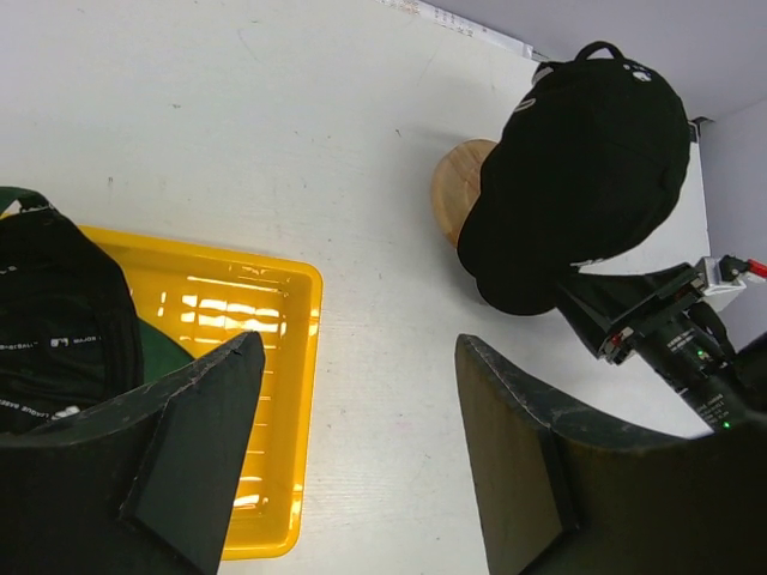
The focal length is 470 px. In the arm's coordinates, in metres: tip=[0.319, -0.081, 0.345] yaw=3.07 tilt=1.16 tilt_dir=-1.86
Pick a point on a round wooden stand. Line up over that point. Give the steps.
Round wooden stand: at (458, 198)
Where the gripper would land: (218, 379)
Gap right in the image ≈ 0.251 m
Gap up in the image ≈ 0.215 m
Image right, in the arm's axes = (cos(yaw), sin(yaw)) = (cos(3.07), sin(3.07)) = (-0.997, 0.072)
Image up, in the arm's axes = (-sin(yaw), cos(yaw)) = (-0.072, -0.997)
Move = gap right · image right + gap up · image up = 0.251 · (-0.997, 0.072) + 0.215 · (-0.072, -0.997) = (-0.266, -0.196) m
Target = tip + move = (0.319, -0.081) + (-0.266, -0.196) = (0.053, -0.277) m
Distance to move = √((-0.266)² + (-0.196)²) = 0.330 m
Lined up already (within 0.02 m)? 0.330 ≥ 0.02, so no
